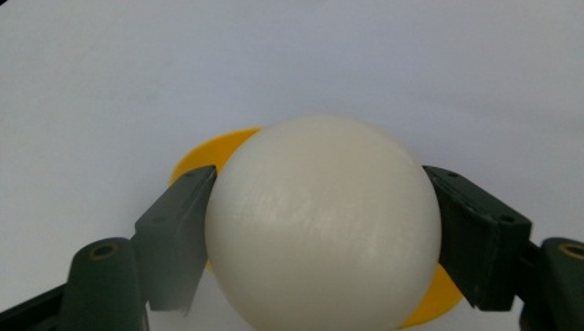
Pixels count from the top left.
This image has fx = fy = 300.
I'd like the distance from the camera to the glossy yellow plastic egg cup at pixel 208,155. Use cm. Looks like 14.3 cm.
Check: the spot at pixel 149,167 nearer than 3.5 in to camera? no
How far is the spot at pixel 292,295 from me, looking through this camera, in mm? Maybe 69 mm.
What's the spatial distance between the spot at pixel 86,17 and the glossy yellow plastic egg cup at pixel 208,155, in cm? Just about 25.8 cm.
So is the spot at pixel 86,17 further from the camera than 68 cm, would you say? no
